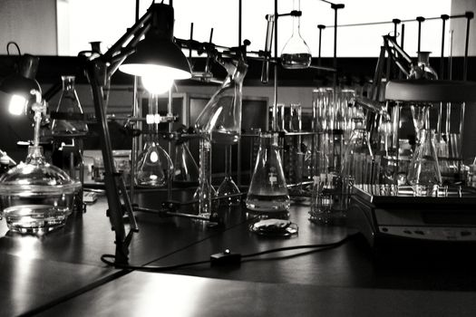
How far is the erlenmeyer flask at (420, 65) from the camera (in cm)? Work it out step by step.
Opposite edges: (407, 77), (438, 77)
Physical size: about 8.5 cm
Size in pixels = 438 - 407 = 31 px
Focal length: about 590 px
Depth = focal length * physical size / size in pixels = 590 * 8.5 / 31 = 161.8 cm
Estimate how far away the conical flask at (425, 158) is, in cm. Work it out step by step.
Opposite edges: (422, 130), (435, 195)
Physical size: about 17.5 cm
Size in pixels = sqrt((435 - 422)^2 + (195 - 130)^2) = 66 px
Depth = focal length * physical size / size in pixels = 590 * 17.5 / 66 = 156.4 cm
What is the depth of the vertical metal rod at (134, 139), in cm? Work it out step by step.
Opposite edges: (137, 76), (133, 200)
Physical size: about 36.1 cm
Size in pixels = sqrt((137 - 133)^2 + (200 - 76)^2) = 124 px
Depth = focal length * physical size / size in pixels = 590 * 36.1 / 124 = 171.8 cm
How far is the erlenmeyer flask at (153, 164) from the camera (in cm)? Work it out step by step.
Opposite edges: (153, 134), (153, 187)
Physical size: about 14.8 cm
Size in pixels = 187 - 134 = 53 px
Depth = focal length * physical size / size in pixels = 590 * 14.8 / 53 = 164.8 cm
